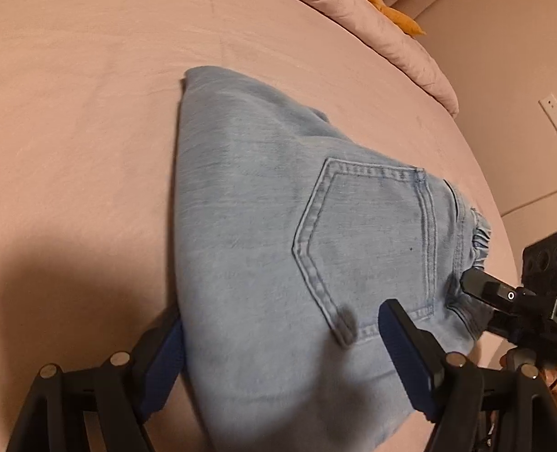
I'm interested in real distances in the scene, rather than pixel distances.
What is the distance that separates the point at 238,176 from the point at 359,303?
0.086 meters

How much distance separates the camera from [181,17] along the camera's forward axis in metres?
0.181

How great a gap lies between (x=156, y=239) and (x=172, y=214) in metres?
0.015

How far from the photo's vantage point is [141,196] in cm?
11.2

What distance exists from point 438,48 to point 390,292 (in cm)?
150.0

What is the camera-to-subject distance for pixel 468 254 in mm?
177

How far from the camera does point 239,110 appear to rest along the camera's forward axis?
0.132 m

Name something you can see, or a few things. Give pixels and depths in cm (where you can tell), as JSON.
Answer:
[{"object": "pink duvet", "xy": [360, 10], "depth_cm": 42.2}, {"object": "pink bed sheet", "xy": [56, 124]}]

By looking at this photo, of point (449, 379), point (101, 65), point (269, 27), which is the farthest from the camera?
point (269, 27)

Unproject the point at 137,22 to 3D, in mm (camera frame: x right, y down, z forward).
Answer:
(-110, -155, 150)

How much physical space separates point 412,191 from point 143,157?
15.9cm

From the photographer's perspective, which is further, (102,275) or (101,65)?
(101,65)

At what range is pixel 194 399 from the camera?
0.301 feet

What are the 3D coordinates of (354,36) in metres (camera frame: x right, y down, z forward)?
(0.149, -0.388, 0.458)

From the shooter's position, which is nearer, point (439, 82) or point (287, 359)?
point (287, 359)

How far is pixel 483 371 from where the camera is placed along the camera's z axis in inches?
2.44

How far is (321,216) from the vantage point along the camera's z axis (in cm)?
13.8

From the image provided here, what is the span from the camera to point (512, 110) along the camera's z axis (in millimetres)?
805
